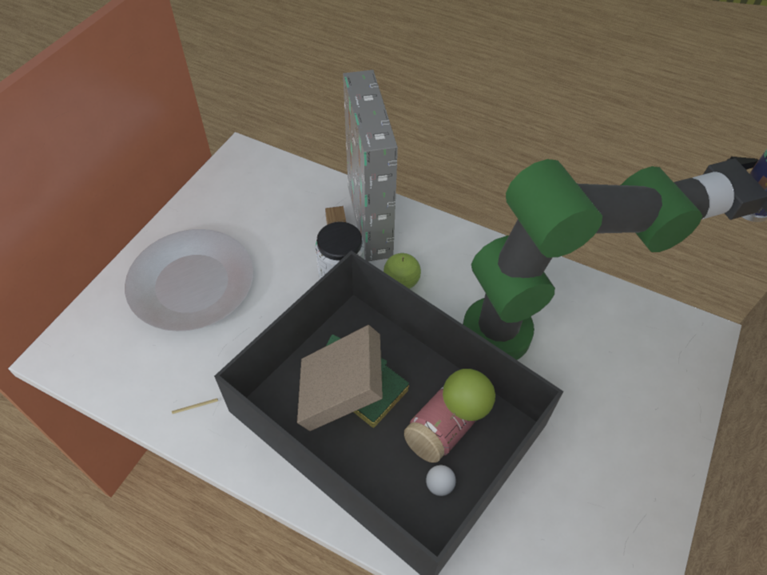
1. Compute the depth of point (640, 293) in camera coordinates. Measure in cm.
Roughly 118.3 centimetres.
2. Determine whether the box @ (371, 163) is positioned farther from the camera than point (171, 268).
No.
3. What's the depth to the ball @ (441, 480) in cm?
Roughly 93.4 centimetres.
